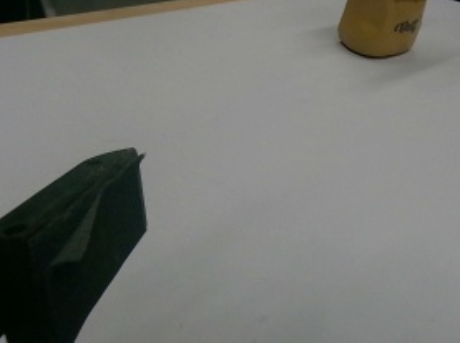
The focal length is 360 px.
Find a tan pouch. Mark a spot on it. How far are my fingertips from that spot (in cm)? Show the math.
Where the fingertips would meet: pixel (315, 168), depth: about 11.4 cm
Tan pouch: pixel (382, 14), depth: about 33.7 cm
Forward = object depth - fingertip depth = 33.7 - 11.4 = 22.3 cm
Right of the fingertips: about 8.3 cm
Down from the fingertips: about -13.0 cm
Distance = sqrt(forward^2 + right^2 + down^2) = sqrt(22.3^2 + 8.3^2 + (-13.0)^2) = 27.1 cm
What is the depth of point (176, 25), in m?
0.40
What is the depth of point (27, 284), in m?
0.05
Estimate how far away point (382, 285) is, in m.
0.17
